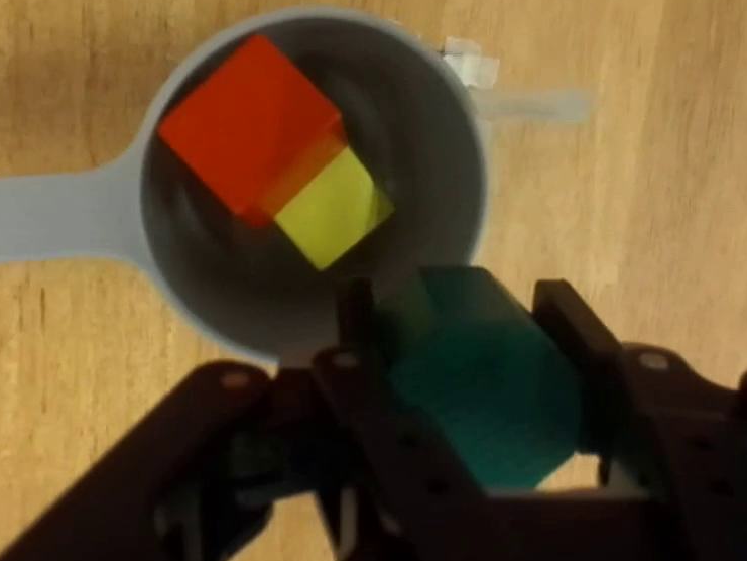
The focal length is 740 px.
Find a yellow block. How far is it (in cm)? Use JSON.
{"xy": [332, 213], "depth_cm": 20.1}
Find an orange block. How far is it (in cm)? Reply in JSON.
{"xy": [247, 121], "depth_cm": 16.3}
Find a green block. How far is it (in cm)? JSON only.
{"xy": [491, 404], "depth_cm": 13.5}
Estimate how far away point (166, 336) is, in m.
0.233
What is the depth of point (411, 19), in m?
0.230
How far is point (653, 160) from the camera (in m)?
0.258
